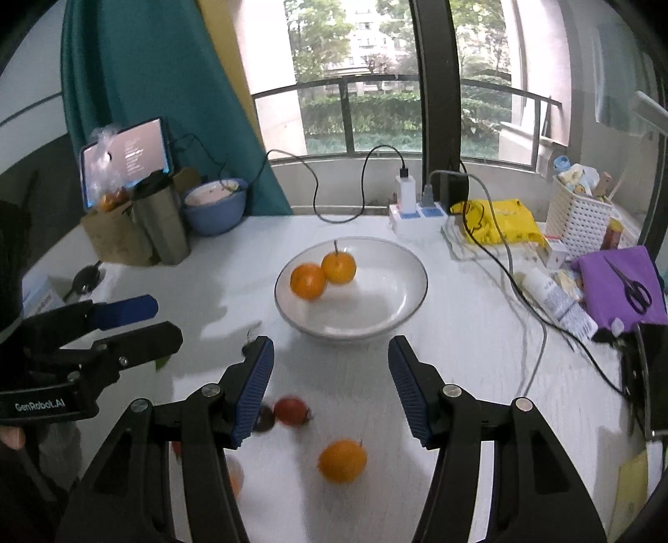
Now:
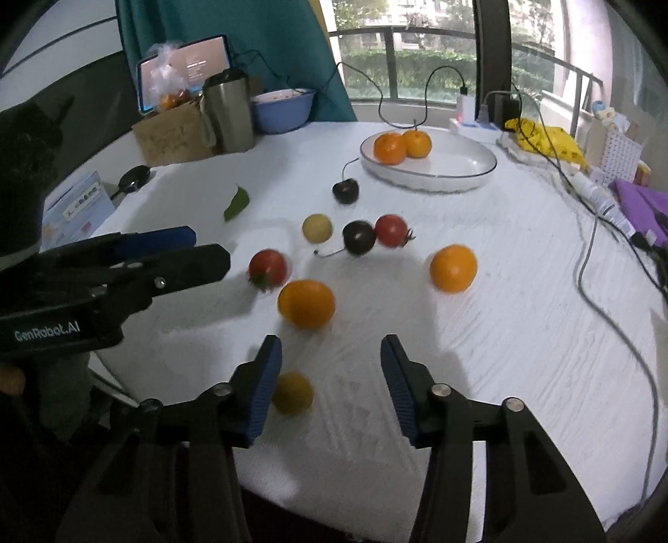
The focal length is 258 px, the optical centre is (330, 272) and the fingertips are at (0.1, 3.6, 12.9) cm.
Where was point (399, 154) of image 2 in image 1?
[319, 286]
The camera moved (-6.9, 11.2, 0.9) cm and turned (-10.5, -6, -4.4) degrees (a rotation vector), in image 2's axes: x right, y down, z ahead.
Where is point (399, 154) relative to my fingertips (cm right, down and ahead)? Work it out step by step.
In image 1: (319, 286)
Lens distortion: too large to triangulate
Depth by eye ≈ 28.6 cm
Right of the camera ≈ 8.6 cm
Down from the camera ≈ -14.6 cm
From the fingertips = (right, down, depth) − fingertips = (8.6, -14.6, 28.6) − (0.1, 3.6, 12.9) = (8.5, -18.2, 15.7) cm
Would closing now pinch that exact spot? no
